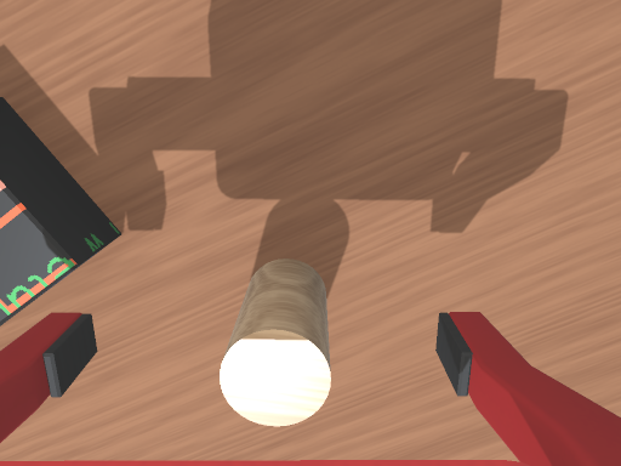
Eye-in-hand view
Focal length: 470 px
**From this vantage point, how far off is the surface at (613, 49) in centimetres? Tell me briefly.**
Around 12.4 cm.

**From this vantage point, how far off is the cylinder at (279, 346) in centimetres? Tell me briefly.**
Around 10.1 cm.

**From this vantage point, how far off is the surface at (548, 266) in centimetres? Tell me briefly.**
Around 14.2 cm.

